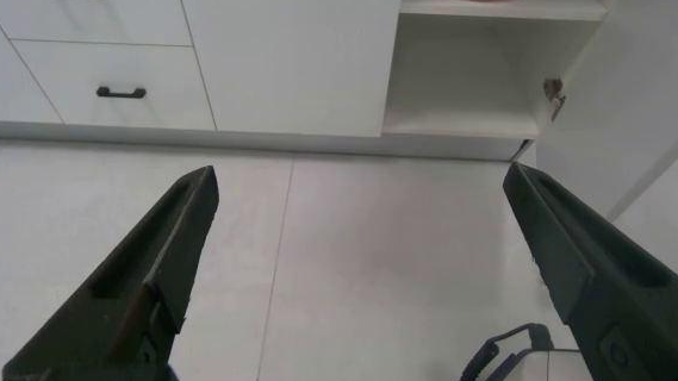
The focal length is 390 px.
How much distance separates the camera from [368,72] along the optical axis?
0.786 metres

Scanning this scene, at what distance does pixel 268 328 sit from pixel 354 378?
180 millimetres

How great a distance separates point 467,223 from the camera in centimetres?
89.7

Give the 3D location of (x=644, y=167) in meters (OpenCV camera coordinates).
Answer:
(0.494, -0.038, 0.633)

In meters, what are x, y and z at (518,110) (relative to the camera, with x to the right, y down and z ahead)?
(0.440, -0.196, 0.964)

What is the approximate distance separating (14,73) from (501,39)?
1.177m

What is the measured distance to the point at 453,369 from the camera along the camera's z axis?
68.6 centimetres

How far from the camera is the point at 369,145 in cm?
99.7

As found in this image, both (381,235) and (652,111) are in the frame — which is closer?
(652,111)

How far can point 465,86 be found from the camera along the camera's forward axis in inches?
40.10

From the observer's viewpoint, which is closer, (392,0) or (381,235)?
(392,0)

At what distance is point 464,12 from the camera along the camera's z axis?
71.2 cm

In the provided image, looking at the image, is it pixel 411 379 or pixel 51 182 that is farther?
pixel 51 182

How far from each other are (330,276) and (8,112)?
0.844 m

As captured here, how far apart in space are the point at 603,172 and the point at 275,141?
70.7 centimetres

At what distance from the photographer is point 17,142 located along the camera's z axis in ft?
3.283

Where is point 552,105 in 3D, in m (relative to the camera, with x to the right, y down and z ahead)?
(0.464, -0.185, 0.855)

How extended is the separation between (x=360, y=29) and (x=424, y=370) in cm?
62.2

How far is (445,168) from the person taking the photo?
1.004 meters

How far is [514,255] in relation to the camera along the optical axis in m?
0.848

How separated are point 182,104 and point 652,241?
111.1cm
